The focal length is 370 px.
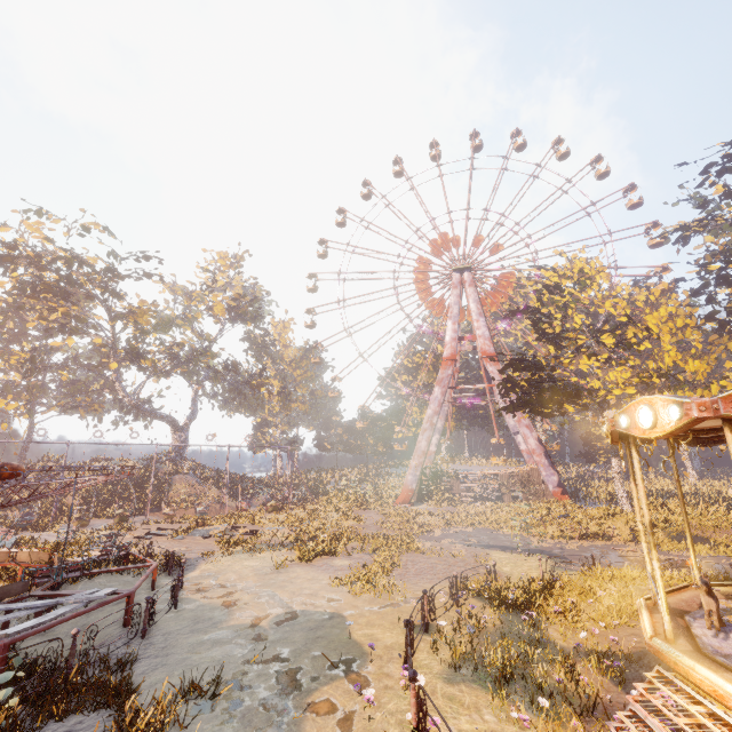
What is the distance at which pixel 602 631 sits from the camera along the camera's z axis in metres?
9.58

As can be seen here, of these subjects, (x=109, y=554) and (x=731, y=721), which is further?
(x=109, y=554)

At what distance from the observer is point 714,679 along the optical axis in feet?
15.8

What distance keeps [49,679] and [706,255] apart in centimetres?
5004

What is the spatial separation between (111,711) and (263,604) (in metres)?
5.25

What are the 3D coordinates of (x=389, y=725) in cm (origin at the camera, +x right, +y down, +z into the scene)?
(39, 595, 605)

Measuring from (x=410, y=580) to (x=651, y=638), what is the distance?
8.93m

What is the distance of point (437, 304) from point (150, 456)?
128 ft

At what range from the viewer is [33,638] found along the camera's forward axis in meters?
10.1

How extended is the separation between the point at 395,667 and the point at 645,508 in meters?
5.93

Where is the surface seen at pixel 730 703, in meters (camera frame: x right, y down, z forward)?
(4.50, 4.18, 4.52)

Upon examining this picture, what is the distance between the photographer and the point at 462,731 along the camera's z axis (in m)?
6.02

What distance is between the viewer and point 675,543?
20.6 m

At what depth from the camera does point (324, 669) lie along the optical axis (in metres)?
7.79

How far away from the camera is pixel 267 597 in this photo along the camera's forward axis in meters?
12.0

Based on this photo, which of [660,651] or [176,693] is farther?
[176,693]

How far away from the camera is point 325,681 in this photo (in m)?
7.37

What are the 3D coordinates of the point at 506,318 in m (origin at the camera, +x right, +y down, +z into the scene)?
(11.77, -3.99, 30.73)

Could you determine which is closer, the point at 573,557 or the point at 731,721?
the point at 731,721

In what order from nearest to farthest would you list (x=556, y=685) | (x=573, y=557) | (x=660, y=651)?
(x=660, y=651) → (x=556, y=685) → (x=573, y=557)

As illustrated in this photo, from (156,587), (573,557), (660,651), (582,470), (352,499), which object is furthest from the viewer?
(582,470)

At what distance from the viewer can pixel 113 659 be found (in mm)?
8289

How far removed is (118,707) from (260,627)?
3818 millimetres
